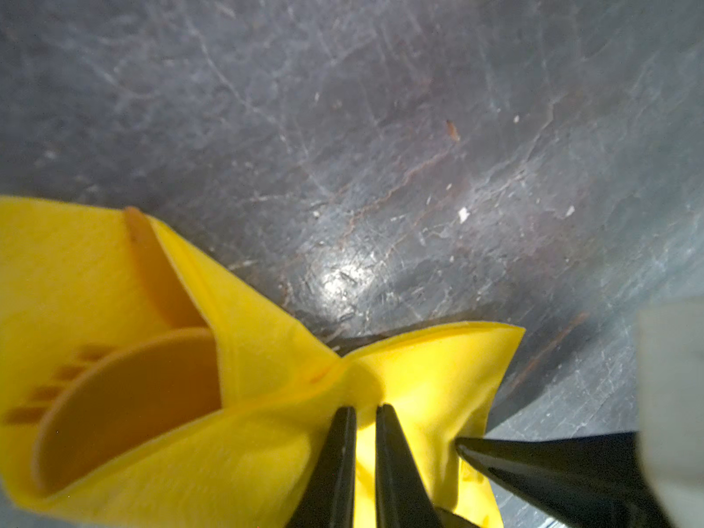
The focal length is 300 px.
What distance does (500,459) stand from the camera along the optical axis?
116 millimetres

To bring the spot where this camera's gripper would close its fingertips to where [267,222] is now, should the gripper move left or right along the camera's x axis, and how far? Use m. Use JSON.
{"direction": "left", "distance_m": 0.024}

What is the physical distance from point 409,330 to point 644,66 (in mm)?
125

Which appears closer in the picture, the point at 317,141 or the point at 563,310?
the point at 317,141

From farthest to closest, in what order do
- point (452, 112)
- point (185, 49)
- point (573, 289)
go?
point (573, 289) > point (452, 112) > point (185, 49)

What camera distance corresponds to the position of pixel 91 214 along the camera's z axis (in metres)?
0.062

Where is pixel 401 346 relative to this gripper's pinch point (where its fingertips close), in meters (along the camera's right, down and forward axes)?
(0.014, -0.023, 0.002)

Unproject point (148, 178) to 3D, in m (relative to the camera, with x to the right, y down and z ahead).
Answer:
(-0.043, -0.017, 0.063)

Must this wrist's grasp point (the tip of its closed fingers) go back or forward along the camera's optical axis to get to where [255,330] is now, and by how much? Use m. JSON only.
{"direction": "back", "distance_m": 0.020}

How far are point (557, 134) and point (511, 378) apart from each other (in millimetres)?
98

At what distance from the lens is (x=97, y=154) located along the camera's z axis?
0.059 m

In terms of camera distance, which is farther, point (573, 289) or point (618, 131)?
point (573, 289)

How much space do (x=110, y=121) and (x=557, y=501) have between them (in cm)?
18.4

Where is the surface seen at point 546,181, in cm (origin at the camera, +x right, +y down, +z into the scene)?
(7.0, -2.8, 10.3)

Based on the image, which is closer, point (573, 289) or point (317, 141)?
point (317, 141)

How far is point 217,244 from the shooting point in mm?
73

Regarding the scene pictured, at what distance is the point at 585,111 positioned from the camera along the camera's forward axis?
3.89 inches

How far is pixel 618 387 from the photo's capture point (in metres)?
0.180

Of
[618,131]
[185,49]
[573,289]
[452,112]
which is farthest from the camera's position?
[573,289]

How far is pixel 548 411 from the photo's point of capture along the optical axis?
15.7 centimetres

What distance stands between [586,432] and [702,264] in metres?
0.118

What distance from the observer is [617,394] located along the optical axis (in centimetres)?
18.1

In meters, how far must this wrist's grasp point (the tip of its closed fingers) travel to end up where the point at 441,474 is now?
0.058

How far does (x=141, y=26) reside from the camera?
5.5cm

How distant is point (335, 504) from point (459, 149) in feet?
0.297

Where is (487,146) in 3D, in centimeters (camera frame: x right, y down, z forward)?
(4.2, -3.4, 9.0)
